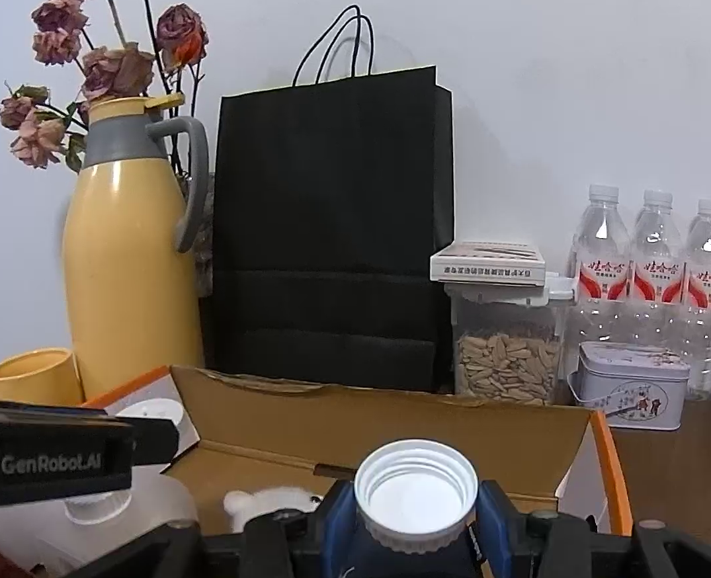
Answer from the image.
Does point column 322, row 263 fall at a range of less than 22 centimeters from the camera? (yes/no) no
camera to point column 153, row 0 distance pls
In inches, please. around 25.7 inches
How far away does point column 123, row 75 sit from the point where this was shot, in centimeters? around 45.2 centimeters
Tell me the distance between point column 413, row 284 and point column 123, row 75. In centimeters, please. around 38.3 centimeters
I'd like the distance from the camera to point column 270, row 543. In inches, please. around 3.1 inches
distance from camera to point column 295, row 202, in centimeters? around 50.4 centimeters
